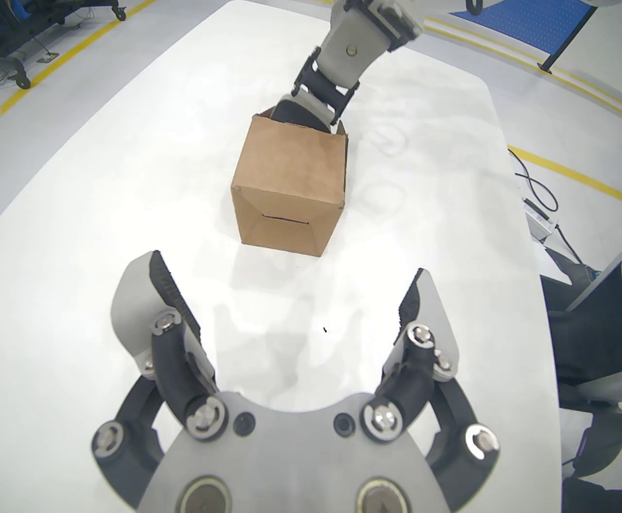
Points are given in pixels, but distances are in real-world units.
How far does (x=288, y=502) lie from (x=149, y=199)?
0.270 meters

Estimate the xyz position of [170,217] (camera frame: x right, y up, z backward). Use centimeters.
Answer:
(-12.8, 4.3, -23.2)

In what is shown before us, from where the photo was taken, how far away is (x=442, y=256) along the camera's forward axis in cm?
26.0

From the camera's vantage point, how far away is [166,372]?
6.6 cm

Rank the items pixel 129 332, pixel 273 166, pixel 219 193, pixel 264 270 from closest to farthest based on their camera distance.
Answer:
pixel 129 332 → pixel 273 166 → pixel 264 270 → pixel 219 193

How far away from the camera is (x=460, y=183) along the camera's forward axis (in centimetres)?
31.8

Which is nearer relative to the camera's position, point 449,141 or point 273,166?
point 273,166

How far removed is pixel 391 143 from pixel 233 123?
222 mm

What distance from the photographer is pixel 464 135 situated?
0.371 m

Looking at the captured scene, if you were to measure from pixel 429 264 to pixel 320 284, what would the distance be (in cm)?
12.8

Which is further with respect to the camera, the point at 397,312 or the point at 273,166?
the point at 397,312

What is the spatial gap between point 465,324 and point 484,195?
20.3 cm

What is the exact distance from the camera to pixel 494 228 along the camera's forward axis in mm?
293

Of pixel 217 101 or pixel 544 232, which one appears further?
pixel 544 232

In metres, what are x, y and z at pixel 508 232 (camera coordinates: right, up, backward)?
(0.278, 0.036, -0.294)

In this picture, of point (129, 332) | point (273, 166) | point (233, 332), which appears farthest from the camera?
point (233, 332)

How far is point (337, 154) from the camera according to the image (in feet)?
0.608

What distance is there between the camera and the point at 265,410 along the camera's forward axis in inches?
2.33

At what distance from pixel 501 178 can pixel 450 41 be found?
9.276 ft

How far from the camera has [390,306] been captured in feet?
0.737

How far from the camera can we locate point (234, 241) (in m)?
0.230

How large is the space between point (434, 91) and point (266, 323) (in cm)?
51.6

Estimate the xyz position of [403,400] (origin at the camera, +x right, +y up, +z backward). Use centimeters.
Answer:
(3.0, -4.0, -6.5)
